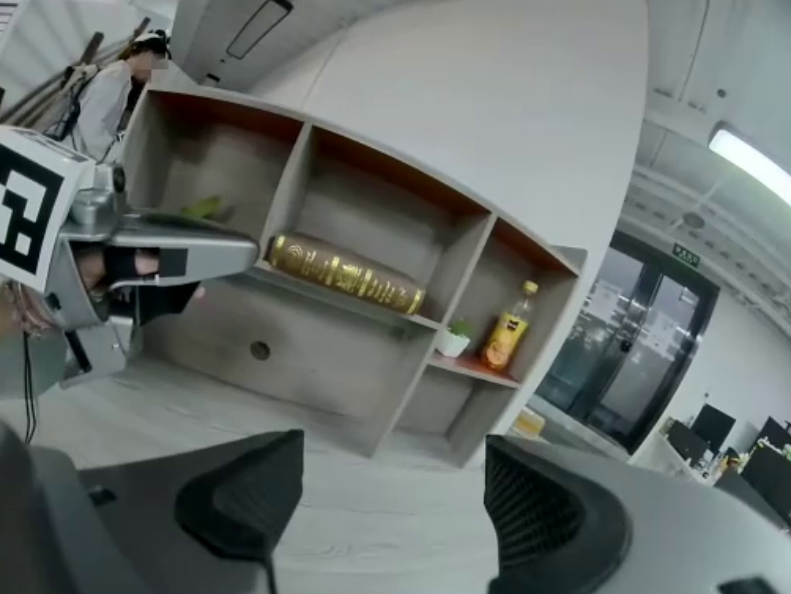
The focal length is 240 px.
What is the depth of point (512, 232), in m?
0.395
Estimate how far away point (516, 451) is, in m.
0.066
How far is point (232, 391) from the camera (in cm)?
47.3
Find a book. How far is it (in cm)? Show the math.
Location: (347, 274)
Opposite edges: (268, 245), (423, 299)
Size in the image = √((423 - 268)² + (299 - 245)²) = 164 px
Real size ≈ 22.7 cm
Distance = focal length · real size / size in the image = 240 · 22.7 / 164 = 33.2 cm
